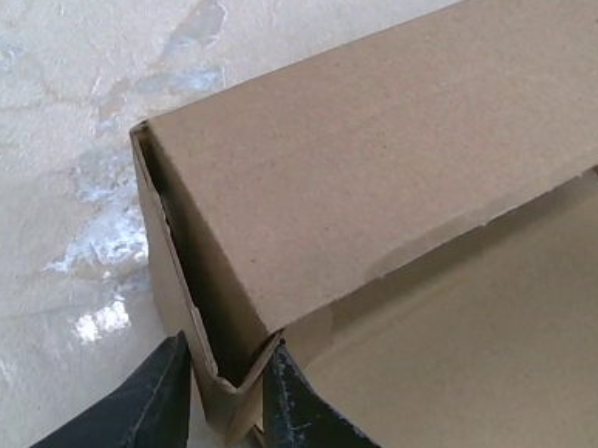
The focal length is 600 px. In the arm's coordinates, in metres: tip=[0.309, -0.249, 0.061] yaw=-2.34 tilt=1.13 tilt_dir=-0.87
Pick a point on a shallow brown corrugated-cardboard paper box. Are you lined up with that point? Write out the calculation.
Shallow brown corrugated-cardboard paper box: pixel (390, 206)
Where the gripper would land if lowered vertically: (226, 356)
Gap right in the image ≈ 0.019 m
Gap up in the image ≈ 0.019 m
Image right, in the arm's axes = (cos(yaw), sin(yaw)) = (cos(-2.34), sin(-2.34)) = (-0.696, -0.718)
Image up, in the arm's axes = (-sin(yaw), cos(yaw)) = (0.718, -0.696)
Move = gap right × image right + gap up × image up = 0.019 × (-0.696, -0.718) + 0.019 × (0.718, -0.696) = (0.000, -0.027) m
Target = tip + move = (0.309, -0.249) + (0.000, -0.027) = (0.309, -0.276) m
Length of the move = √(0.000² + (-0.027)²) = 0.027 m
Lined up (within 0.02 m)? 0.027 ≥ 0.02, so no
